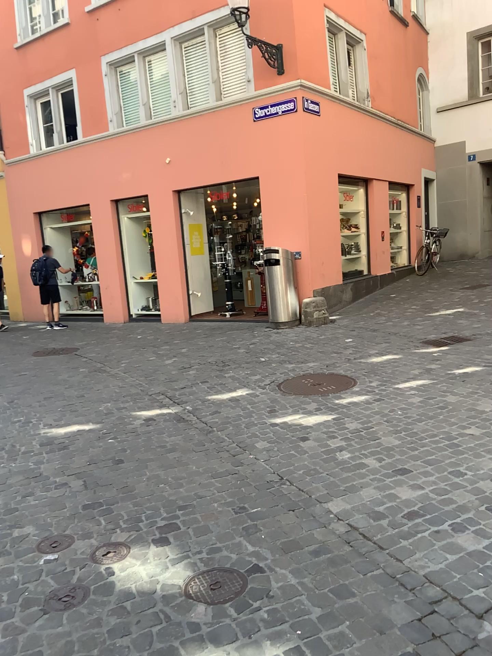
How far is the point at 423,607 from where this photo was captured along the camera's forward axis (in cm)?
199

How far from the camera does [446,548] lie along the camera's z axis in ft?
7.64

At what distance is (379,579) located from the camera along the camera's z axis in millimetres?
2174

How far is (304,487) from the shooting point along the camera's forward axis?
3064 mm

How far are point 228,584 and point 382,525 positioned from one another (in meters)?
0.81

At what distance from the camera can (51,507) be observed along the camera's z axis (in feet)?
9.83

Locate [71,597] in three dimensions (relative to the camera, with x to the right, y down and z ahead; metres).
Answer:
(-0.70, 1.08, 2.18)

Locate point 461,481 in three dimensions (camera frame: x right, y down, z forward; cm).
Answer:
(113, 82, 288)

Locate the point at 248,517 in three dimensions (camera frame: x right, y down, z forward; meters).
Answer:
(0.01, 0.96, 2.76)

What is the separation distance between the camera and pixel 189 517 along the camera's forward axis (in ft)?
9.15

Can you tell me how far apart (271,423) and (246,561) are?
190 centimetres

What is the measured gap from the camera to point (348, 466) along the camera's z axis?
327 centimetres

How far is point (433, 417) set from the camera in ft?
12.8

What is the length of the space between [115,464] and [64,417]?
1.39 m

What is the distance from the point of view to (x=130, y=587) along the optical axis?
222 cm

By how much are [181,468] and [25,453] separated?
4.13 ft
